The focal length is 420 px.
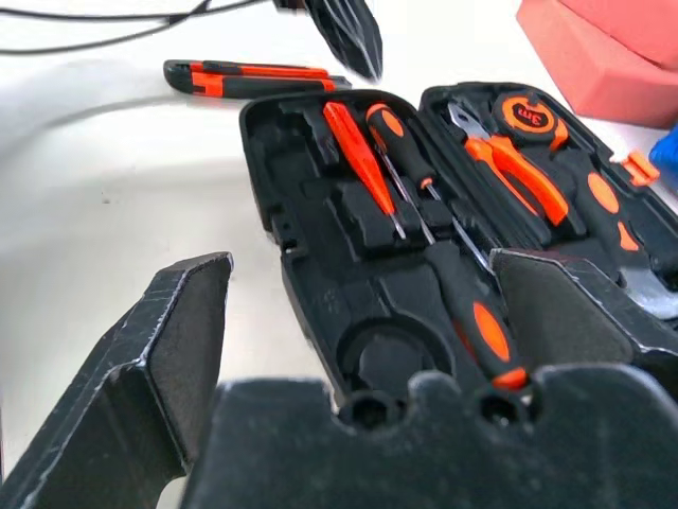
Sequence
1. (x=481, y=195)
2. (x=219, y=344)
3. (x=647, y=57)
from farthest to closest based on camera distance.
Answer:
(x=647, y=57), (x=481, y=195), (x=219, y=344)

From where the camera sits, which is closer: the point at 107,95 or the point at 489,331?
the point at 489,331

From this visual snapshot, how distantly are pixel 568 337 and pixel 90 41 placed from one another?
15.66 inches

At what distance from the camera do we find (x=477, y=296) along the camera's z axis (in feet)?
0.74

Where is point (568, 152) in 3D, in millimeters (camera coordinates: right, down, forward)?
(174, -75, 317)

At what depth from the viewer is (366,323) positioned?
21.0cm

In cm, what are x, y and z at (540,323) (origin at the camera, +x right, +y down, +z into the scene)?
(4.0, 1.4, 8.2)

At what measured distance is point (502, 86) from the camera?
0.36 m

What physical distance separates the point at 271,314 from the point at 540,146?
0.24 metres

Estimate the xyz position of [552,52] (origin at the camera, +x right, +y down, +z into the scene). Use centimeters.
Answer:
(22.5, -20.9, 43.9)

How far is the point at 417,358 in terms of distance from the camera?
20.4 cm

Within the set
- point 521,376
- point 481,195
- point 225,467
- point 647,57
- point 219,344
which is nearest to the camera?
point 225,467

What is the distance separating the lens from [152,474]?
62 millimetres

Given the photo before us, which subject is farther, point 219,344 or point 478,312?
point 478,312

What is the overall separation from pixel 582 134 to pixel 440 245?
19.0 centimetres

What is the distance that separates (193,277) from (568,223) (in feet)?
0.88

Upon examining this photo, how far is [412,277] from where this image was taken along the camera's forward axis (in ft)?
0.75

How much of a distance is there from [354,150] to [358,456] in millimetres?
255

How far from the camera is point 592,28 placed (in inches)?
16.82

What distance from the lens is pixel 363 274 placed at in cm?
23.2

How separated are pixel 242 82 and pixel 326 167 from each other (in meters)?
0.11

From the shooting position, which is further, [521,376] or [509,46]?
[509,46]

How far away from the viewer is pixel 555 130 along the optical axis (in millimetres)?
331
